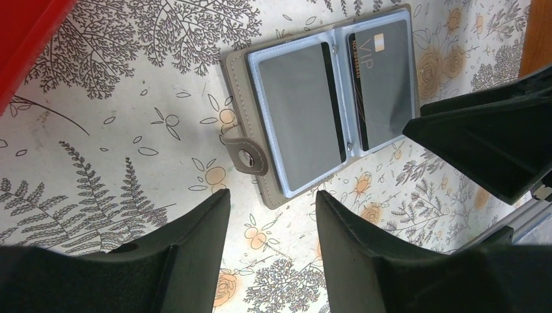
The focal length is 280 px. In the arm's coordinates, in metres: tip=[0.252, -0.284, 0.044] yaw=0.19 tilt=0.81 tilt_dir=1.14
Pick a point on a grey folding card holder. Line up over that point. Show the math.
Grey folding card holder: pixel (323, 84)
Where the gripper would land: (243, 176)
Error right in the image ≈ 0.051 m
Error up in the image ≈ 0.057 m
Image right, in the arm's axes = (cos(yaw), sin(yaw)) = (cos(0.19), sin(0.19)) = (0.982, 0.189)
Image up, in the arm's axes = (-sin(yaw), cos(yaw)) = (-0.189, 0.982)
Move = error right × image right + error up × image up = 0.051 × (0.982, 0.189) + 0.057 × (-0.189, 0.982) = (0.039, 0.066) m
Goal = tip + move = (0.252, -0.284) + (0.039, 0.066) = (0.291, -0.218) m
Length of the move = √(0.039² + 0.066²) = 0.077 m
Lined up before moving (within 0.02 m)? 0.077 ≥ 0.02, so no
